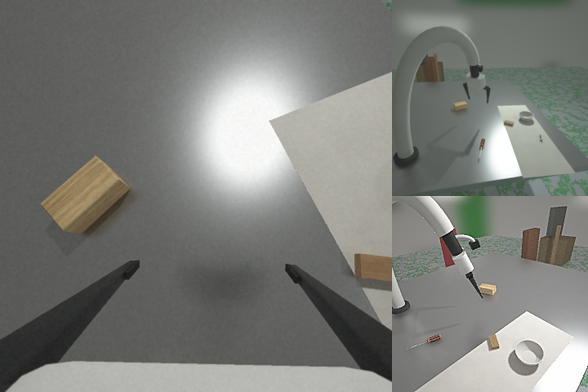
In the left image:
In terms of distance from the camera, does the block at pixel (x=382, y=267) exceed point (x=98, y=122)? Yes or no?
no
Can you tell how far point (x=137, y=106) is from the camera? Reply in plain English.
Seen from the camera, point (x=137, y=106) lies at a depth of 35.4 cm.
Compare the depth of point (x=69, y=133) and point (x=142, y=285). Which is farther? Reply in plain English.
Comparing point (x=69, y=133) with point (x=142, y=285), the object at greater depth is point (x=69, y=133).
